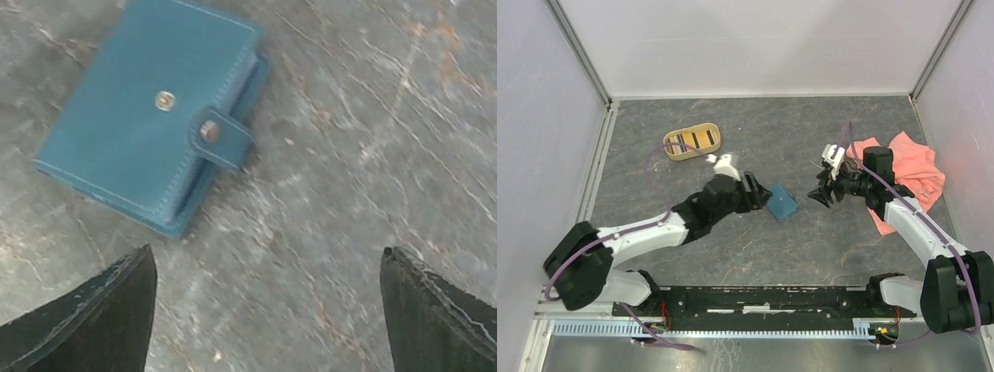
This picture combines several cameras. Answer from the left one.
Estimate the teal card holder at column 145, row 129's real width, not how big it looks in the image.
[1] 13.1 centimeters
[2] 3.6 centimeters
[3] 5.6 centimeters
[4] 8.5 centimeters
4
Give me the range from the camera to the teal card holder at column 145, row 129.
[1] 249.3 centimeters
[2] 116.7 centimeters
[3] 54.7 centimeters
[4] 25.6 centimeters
4
